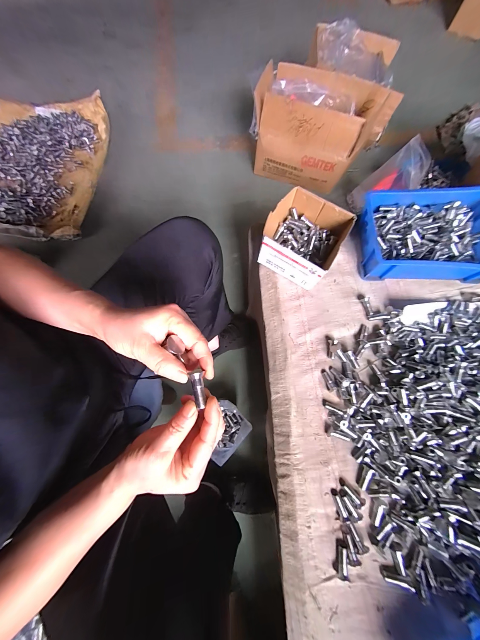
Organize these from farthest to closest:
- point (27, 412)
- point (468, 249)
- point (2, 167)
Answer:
point (2, 167) → point (468, 249) → point (27, 412)

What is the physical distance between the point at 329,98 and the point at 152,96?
902 millimetres

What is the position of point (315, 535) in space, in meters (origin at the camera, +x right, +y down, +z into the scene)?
(0.114, 0.326, 0.339)

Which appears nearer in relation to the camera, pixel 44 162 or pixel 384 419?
pixel 384 419

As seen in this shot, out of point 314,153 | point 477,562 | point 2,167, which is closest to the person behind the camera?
point 477,562

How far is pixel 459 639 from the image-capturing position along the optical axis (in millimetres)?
301

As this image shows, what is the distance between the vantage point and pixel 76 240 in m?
0.832

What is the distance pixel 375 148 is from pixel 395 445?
4.315 feet

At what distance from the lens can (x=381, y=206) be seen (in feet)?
1.577

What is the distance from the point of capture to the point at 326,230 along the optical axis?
471 millimetres

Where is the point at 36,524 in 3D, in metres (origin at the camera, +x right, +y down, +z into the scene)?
(-0.212, 0.213, 0.233)

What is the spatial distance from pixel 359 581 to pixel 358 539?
0.181ft

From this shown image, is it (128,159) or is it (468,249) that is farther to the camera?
(128,159)

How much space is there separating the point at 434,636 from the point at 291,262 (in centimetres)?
57.6

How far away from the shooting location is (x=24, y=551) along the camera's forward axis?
21.8 centimetres

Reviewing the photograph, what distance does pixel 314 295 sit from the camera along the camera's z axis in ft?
1.525

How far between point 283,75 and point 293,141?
0.222m

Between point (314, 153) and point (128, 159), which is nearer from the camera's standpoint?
point (314, 153)

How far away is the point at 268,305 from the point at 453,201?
43.2cm

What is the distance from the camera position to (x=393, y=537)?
1.102 ft

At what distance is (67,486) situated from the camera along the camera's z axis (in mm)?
257

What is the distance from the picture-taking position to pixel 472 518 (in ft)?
1.047

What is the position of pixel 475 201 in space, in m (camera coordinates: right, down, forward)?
(0.476, -0.240, 0.453)
